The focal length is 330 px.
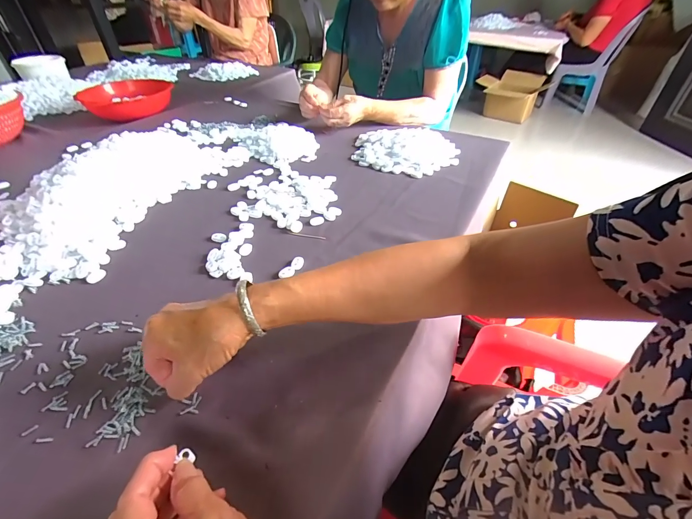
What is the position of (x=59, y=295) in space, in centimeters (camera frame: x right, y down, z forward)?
(-35.8, 4.5, 41.3)

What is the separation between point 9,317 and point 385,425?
442 mm

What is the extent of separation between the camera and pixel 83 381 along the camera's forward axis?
0.325m

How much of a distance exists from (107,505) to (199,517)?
0.377 ft

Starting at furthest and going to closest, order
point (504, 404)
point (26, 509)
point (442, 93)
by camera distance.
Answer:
point (442, 93) > point (504, 404) > point (26, 509)

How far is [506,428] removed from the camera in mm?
311

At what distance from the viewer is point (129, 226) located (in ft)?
1.708

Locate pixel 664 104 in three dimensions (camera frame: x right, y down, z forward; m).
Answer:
(1.915, -0.930, 1.981)

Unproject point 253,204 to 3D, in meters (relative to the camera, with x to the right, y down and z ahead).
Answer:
(-0.157, -0.094, 0.560)

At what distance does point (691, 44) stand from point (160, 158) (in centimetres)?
282.8

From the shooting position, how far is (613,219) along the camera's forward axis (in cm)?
23.2

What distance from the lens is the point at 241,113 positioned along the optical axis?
1002 mm

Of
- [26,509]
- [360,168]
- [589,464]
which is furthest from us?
[360,168]

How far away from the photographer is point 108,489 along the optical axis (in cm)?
26.0

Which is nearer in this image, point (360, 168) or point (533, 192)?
point (360, 168)

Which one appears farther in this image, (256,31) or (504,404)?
(256,31)

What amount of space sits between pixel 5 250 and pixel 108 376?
0.993 ft

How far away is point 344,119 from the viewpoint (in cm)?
77.4

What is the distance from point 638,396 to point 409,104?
0.799 m

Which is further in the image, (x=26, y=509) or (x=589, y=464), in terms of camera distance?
(x=26, y=509)

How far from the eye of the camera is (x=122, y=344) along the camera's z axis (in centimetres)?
35.8

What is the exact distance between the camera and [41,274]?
17.02 inches

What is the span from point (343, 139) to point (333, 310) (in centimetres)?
59.6
